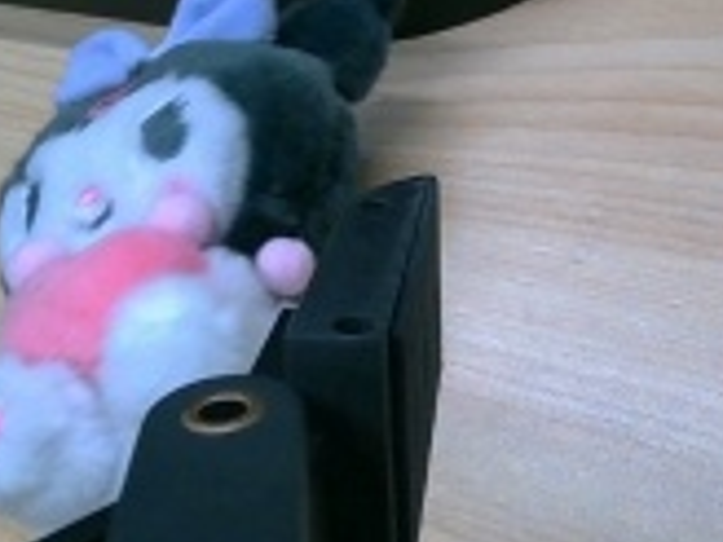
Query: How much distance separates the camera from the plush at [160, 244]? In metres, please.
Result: around 0.156m
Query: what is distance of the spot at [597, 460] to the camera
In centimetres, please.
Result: around 16.0cm
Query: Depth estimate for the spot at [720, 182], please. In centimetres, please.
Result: around 18.6cm
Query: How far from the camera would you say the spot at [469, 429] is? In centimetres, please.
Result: around 17.2cm
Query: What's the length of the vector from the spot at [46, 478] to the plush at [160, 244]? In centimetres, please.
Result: around 3.8cm
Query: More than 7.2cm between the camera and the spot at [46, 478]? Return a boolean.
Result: true
